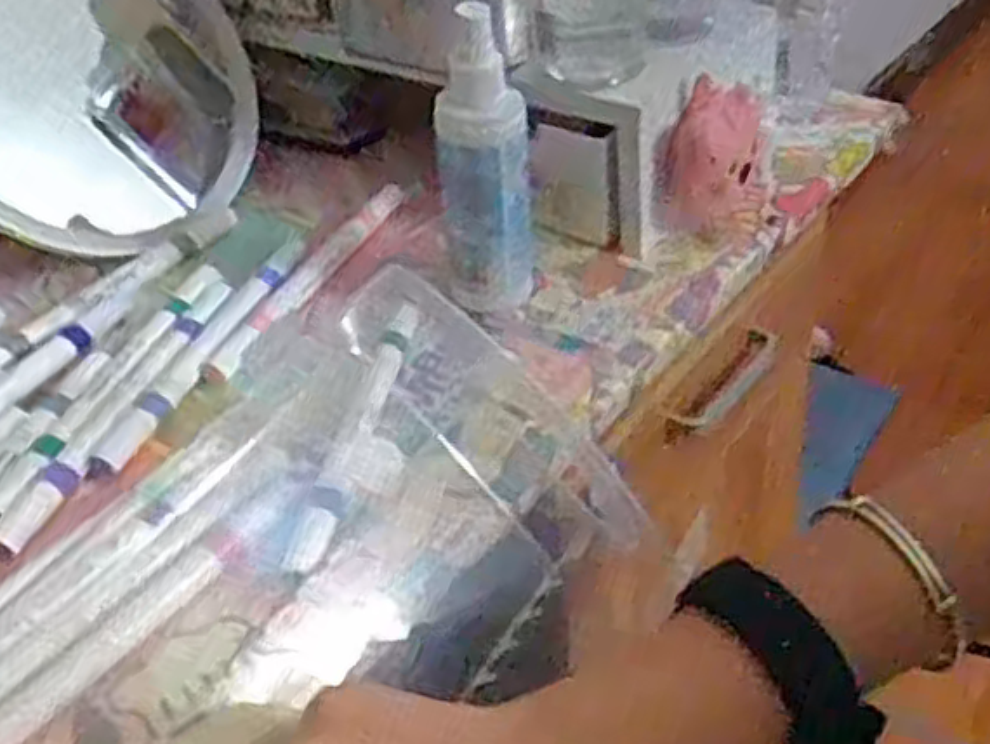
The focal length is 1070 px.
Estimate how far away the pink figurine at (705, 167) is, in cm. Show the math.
Endpoints: (710, 75), (712, 239)
True size ≈ 8.0 cm
Size in the image = √((712 − 710)² + (239 − 75)²) = 164 px
Depth = focal length × true size ÷ size in the image = 1070 × 8.0 ÷ 164 = 52.2 cm
